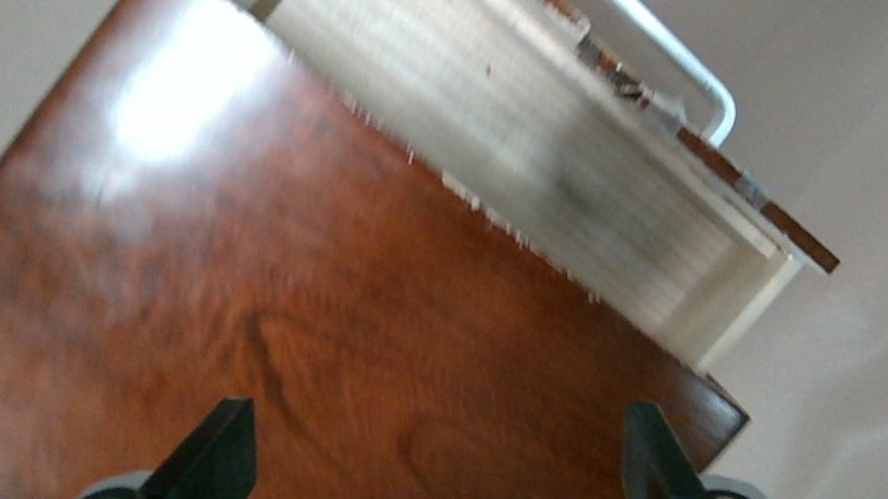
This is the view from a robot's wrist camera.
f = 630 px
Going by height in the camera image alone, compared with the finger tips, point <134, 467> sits lower.
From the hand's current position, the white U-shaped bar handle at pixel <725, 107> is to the right.
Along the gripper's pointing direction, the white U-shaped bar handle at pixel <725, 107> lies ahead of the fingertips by 34.5 cm.
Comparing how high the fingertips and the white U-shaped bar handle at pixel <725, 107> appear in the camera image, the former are lower.
